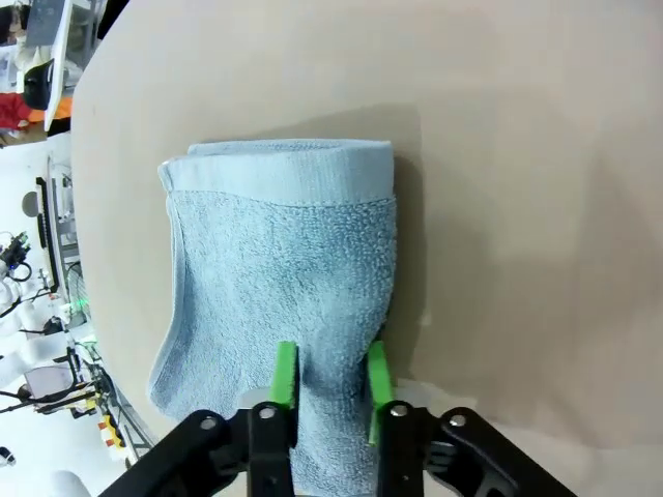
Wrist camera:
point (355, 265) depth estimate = 5.3 in
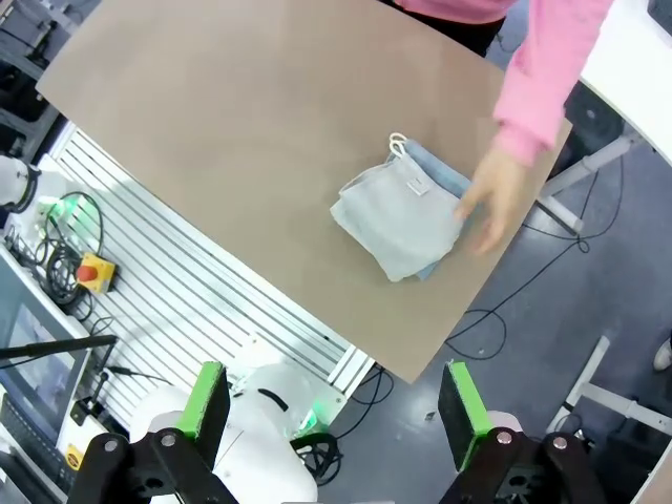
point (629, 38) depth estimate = 25.1 in
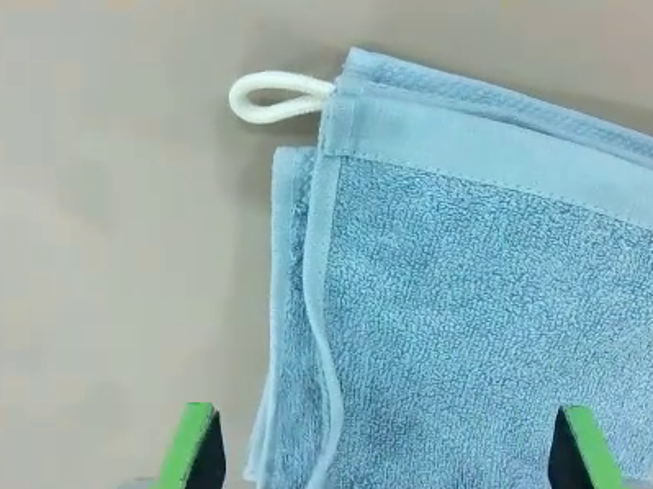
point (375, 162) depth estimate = 6.7 in
